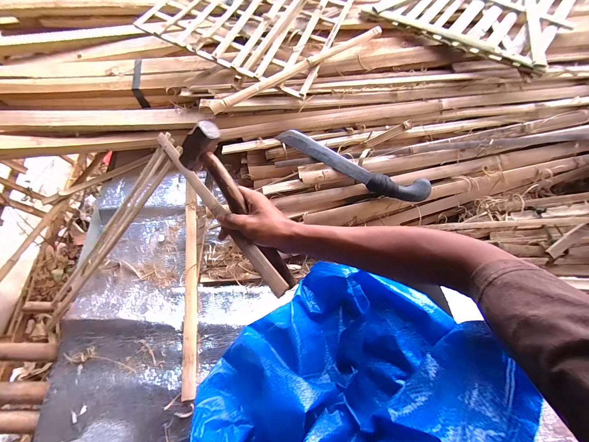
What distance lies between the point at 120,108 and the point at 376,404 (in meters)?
0.962

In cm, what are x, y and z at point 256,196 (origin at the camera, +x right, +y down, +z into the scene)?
(-5.6, -3.7, 37.2)

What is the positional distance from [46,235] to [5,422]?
2.906 ft

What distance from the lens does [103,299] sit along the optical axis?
1.995ft

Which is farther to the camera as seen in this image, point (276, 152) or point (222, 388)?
point (276, 152)

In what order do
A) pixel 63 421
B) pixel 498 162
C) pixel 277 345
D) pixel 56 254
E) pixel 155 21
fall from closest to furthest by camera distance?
1. pixel 277 345
2. pixel 63 421
3. pixel 498 162
4. pixel 155 21
5. pixel 56 254

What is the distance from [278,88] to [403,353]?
0.622 meters

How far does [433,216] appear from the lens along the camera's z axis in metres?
0.640

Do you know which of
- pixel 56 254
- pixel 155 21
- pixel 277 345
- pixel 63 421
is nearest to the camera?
pixel 277 345

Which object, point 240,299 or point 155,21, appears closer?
point 240,299

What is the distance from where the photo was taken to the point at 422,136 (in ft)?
2.160

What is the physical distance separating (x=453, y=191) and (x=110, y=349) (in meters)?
0.871

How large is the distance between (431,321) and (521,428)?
0.142 metres

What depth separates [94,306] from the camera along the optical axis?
59.5 cm

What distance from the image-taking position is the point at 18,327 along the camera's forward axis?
102.0 cm

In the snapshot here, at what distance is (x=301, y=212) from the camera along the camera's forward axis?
2.021 ft

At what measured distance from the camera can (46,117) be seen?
71.4 cm

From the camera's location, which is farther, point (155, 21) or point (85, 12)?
point (85, 12)

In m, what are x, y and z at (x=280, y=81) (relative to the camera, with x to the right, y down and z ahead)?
(-0.036, -0.350, 0.629)

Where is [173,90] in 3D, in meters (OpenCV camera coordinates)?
(-0.334, -0.362, 0.695)

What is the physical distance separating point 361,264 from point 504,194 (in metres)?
0.505

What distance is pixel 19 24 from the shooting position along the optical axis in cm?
80.4

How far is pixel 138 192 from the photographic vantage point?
580 millimetres
